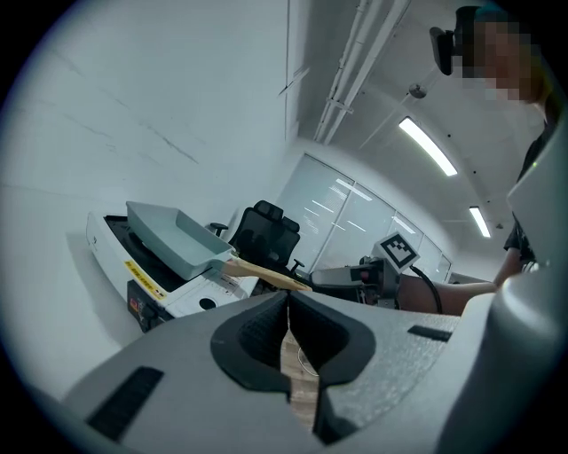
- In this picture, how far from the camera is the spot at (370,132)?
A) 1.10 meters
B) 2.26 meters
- B
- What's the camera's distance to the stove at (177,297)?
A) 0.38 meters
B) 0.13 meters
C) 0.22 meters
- B
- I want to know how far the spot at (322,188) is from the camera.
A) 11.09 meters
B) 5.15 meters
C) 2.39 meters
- C
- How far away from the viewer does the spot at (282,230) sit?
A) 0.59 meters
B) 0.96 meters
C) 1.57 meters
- C
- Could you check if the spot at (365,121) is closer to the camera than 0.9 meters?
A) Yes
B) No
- B
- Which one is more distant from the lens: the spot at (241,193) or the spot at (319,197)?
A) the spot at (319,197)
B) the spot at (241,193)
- A
